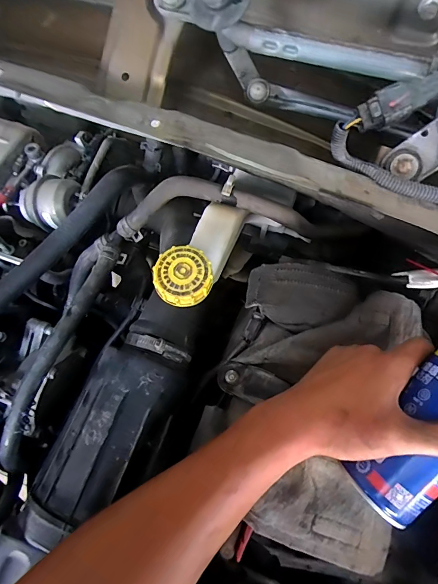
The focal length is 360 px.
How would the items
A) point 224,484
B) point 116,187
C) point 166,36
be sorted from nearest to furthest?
point 224,484 → point 166,36 → point 116,187

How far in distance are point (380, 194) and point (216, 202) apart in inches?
5.92

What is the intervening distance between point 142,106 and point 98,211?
5.46 inches

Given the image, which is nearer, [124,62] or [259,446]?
[259,446]

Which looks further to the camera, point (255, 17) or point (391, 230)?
point (255, 17)

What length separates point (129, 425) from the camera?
324 millimetres

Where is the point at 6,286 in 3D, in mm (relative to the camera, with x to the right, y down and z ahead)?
(-224, -5, 374)

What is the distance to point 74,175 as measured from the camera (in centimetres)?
48.9

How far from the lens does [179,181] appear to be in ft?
1.141

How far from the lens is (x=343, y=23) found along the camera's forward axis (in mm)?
399

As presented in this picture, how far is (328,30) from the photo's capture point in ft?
1.354

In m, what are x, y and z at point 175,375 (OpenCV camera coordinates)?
(-0.044, 0.085, 0.359)

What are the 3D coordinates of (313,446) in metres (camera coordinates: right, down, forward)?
(0.071, 0.116, 0.265)

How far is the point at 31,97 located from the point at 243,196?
0.789ft

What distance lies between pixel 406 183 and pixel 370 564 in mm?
326

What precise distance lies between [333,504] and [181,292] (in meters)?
0.225

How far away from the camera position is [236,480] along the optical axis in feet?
0.845

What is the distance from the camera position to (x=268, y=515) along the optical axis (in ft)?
0.988

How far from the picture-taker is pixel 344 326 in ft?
1.119

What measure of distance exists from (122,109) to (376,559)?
1.484 feet

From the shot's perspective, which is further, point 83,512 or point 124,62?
point 124,62

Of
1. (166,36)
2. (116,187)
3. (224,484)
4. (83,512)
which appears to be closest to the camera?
(224,484)

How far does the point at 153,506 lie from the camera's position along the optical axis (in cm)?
25.6
